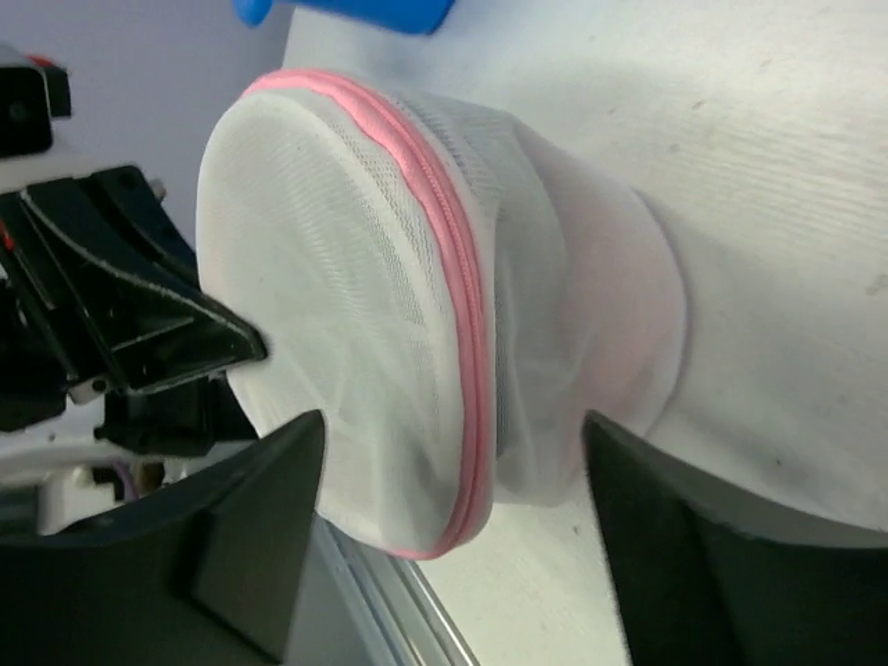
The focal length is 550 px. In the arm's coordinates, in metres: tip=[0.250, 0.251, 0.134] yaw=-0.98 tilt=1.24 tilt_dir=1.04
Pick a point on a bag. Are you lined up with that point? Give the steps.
Bag: pixel (416, 305)
Where the gripper would land if lowered straight down: (450, 407)
Error right in the image ≈ 0.012 m, after correcting for the viewing angle (in raw pixels, the point is left of the landing spot)
Error up in the image ≈ 0.023 m
Image right, in the arm's axes = (cos(yaw), sin(yaw)) = (cos(-0.98), sin(-0.98)) = (0.557, -0.830)
Image up, in the arm's axes = (-sin(yaw), cos(yaw)) = (0.830, 0.557)
Move = error right * image right + error up * image up = 0.012 * (0.557, -0.830) + 0.023 * (0.830, 0.557) = (0.026, 0.003) m
New position = tip + move = (0.250, 0.251) + (0.026, 0.003) = (0.276, 0.254) m
Length of the move = sqrt(0.026^2 + 0.003^2) = 0.026 m
Lined up (within 0.02 m)? 0.026 >= 0.02, so no
